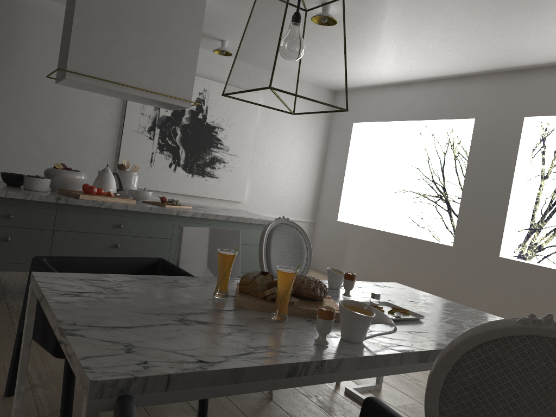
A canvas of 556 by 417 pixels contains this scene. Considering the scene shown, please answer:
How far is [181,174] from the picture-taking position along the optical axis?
536 cm

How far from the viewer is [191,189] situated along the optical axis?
17.9 feet

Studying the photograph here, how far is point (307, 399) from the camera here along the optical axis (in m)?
2.33

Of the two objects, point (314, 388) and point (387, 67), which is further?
point (387, 67)

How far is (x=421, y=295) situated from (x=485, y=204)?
252 cm

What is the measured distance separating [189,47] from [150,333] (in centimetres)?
290

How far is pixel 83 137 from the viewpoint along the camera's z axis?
15.7 ft

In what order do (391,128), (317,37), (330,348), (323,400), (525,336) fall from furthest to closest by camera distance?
(391,128)
(317,37)
(323,400)
(330,348)
(525,336)

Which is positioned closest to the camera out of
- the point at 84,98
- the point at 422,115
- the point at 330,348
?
the point at 330,348

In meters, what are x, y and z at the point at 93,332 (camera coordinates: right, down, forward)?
(-0.44, 0.29, 1.14)

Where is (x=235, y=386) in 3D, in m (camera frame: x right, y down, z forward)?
(-0.09, 0.39, 1.07)

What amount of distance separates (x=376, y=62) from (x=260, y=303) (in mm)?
3823

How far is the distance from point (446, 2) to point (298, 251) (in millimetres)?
1943

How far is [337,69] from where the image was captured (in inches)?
209

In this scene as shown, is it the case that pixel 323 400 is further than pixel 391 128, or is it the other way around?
pixel 391 128

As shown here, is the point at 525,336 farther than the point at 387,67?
No

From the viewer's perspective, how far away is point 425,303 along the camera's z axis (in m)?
2.14

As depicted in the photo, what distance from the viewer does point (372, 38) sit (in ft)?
13.5

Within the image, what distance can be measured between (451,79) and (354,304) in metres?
4.13

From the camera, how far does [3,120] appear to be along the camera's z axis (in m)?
4.40

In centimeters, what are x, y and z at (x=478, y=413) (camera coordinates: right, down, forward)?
(42, 43, 101)

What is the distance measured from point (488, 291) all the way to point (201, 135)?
3360 mm

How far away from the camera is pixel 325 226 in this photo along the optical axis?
6.34 m
